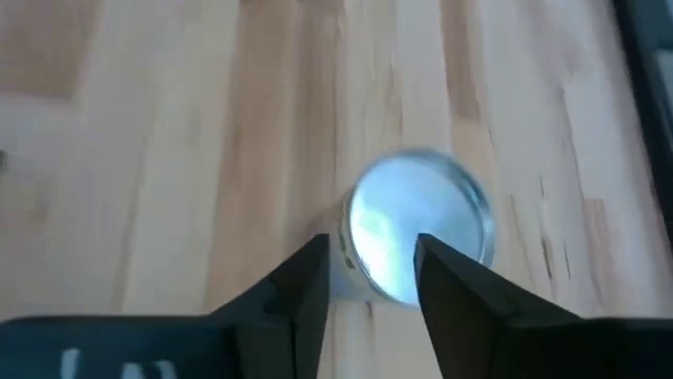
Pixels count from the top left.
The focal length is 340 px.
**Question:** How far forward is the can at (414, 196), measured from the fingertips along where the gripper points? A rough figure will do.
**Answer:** Approx. 1 in.

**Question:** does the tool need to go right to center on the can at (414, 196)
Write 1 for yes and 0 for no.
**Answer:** 1

